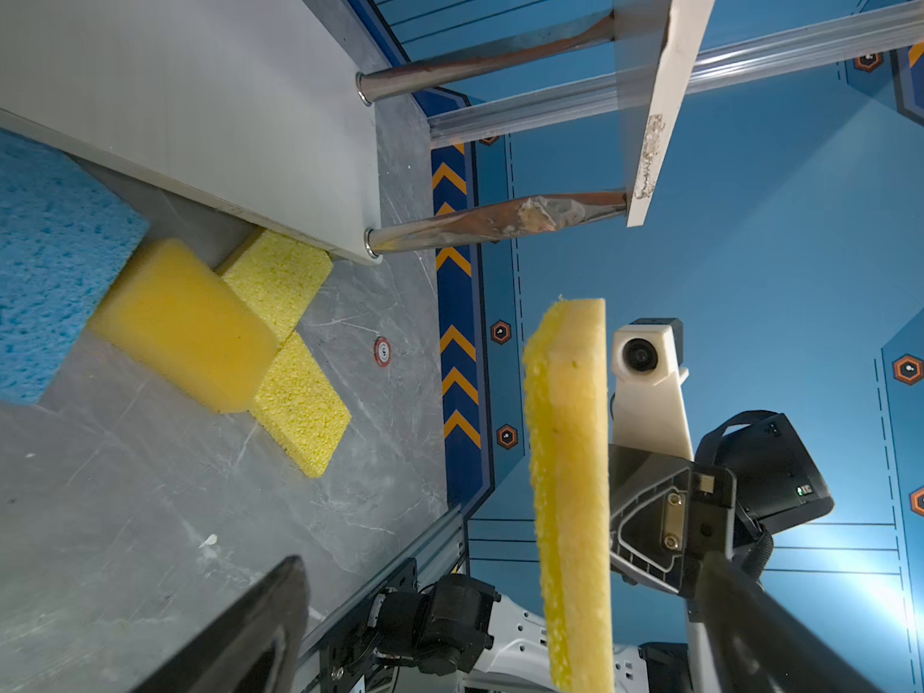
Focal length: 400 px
| side shift to align with the yellow sponge located at (168, 313) | 22 centimetres to the left |
| the yellow sponge located at (168, 313) offset from the gripper tips along pointing direction | 19 centimetres |
| wrist frame vert delta from the gripper axis to the pale sponge located at (564, 353) | 4 centimetres up |
